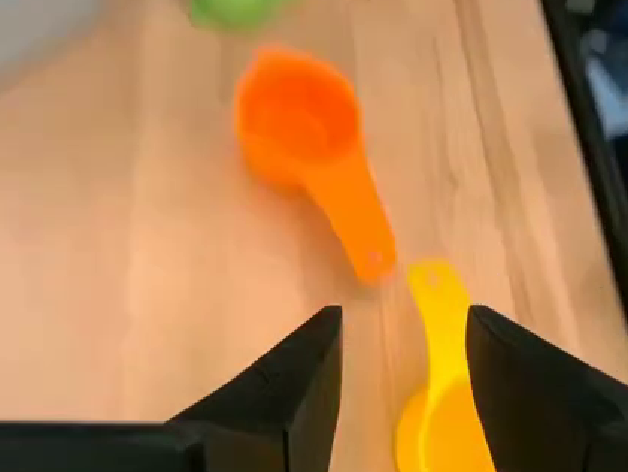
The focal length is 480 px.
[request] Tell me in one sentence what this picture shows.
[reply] A robot's dark gripper is over a wooden surface with an orange scoop and a yellow scoop on it.
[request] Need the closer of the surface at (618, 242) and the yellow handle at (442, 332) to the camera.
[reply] The yellow handle at (442, 332)
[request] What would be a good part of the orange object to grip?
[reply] Its flat handle.
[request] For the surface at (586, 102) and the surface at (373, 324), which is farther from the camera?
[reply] The surface at (586, 102)
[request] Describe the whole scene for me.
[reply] An orange scoop and a yellow scoop, which look like measuring scoops, lie on a light wooden surface, with two black gripper jaws at the bottom of the view. A blurry green object and something pale grey are cut off by the top edge. A dark edge runs down the right side, with some unclear clutter beyond it.
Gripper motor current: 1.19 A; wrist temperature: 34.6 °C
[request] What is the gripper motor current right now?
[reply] The gripper motor current is 1.19 A.
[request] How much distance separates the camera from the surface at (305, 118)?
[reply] 31.1 centimetres
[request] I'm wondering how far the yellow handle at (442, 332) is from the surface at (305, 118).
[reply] 15.8 centimetres
